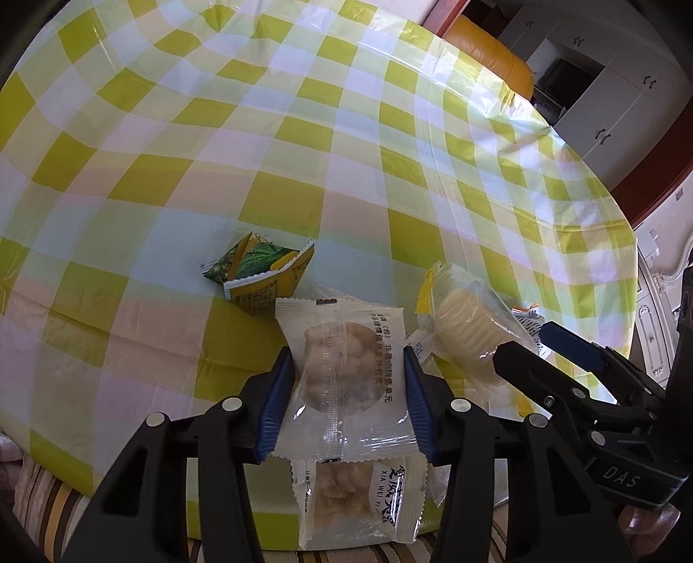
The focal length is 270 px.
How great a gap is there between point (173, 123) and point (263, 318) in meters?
0.219

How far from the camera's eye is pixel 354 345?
108 millimetres

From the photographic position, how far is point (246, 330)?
13.5 cm

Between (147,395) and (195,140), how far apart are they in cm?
20.6

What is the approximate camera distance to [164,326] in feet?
0.384

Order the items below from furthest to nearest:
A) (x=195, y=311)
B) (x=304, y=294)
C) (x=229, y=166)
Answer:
(x=229, y=166) → (x=304, y=294) → (x=195, y=311)

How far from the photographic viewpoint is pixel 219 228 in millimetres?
157

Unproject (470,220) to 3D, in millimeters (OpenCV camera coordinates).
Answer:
(142, -70, 278)

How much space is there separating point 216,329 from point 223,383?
0.029 metres

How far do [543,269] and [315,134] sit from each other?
1.135 feet

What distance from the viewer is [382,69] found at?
1.077 ft

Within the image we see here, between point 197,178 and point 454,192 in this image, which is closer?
point 197,178

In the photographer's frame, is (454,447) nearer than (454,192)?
Yes

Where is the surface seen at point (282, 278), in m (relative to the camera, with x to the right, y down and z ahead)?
(-0.031, -0.002, 0.129)

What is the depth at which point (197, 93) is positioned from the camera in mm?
214

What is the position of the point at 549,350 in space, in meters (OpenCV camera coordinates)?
(0.198, 0.066, 0.199)

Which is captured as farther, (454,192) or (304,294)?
(454,192)

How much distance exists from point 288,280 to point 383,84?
0.373 metres

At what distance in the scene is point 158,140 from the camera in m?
0.172

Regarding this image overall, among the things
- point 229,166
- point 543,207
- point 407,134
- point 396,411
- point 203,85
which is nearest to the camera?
point 396,411

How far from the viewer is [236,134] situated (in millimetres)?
208

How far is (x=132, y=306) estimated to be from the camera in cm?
11.3
